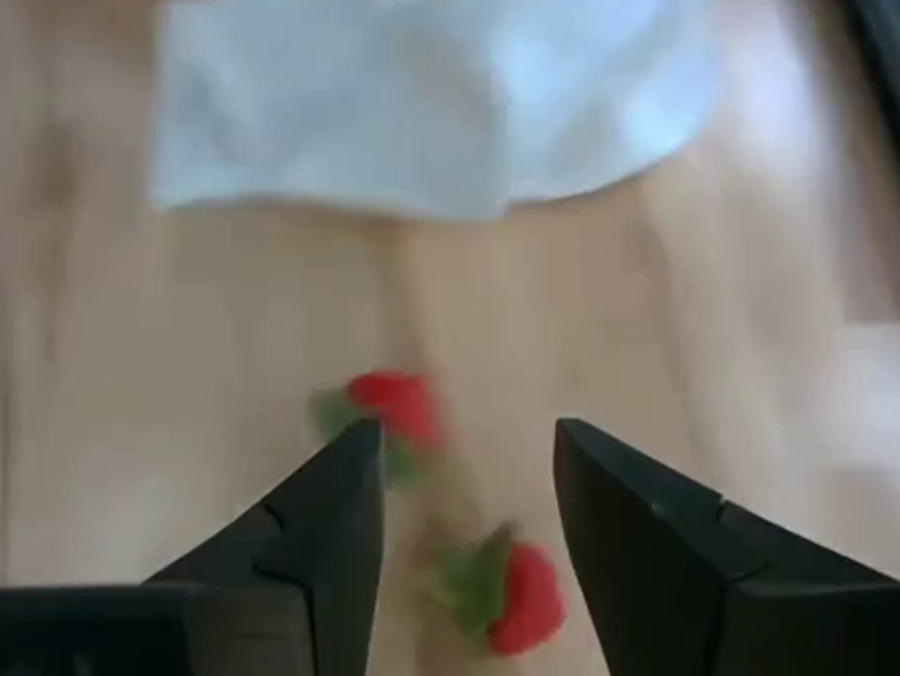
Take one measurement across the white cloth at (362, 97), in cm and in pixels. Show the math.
Actual size ≈ 20.8 cm
Opposite edges: (159, 97), (712, 97)
Size in pixels = 712 − 159 = 553 px
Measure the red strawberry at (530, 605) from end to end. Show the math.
Actual size ≈ 2.8 cm
Opposite edges: (518, 653), (544, 556)
Size in pixels = √((544 − 518)² + (653 − 556)²) = 100 px
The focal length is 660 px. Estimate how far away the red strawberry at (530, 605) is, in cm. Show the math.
Depth = focal length × actual size / size in pixels = 660 × 2.8 / 100 = 18.5 cm
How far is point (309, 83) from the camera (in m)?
0.218
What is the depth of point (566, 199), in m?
0.246
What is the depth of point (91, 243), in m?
0.210
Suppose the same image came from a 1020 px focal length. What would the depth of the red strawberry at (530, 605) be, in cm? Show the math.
Depth = focal length × actual size / size in pixels = 1020 × 2.8 / 100 = 28.6 cm
